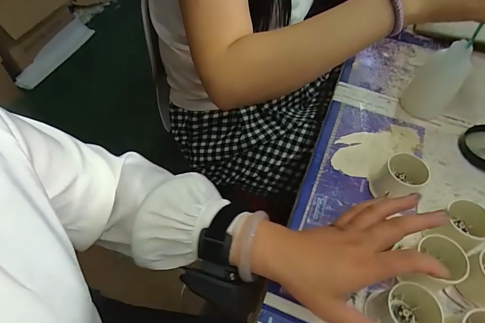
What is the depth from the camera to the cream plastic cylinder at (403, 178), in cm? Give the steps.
Edges: (369, 178), (429, 178)
True size across the line of sight ≈ 7.7 cm
Apparent size = 429 − 369 = 60 px
Focal length ≈ 310 px
Distance from the camera = focal length × true size ÷ apparent size = 310 × 7.7 ÷ 60 = 39.8 cm
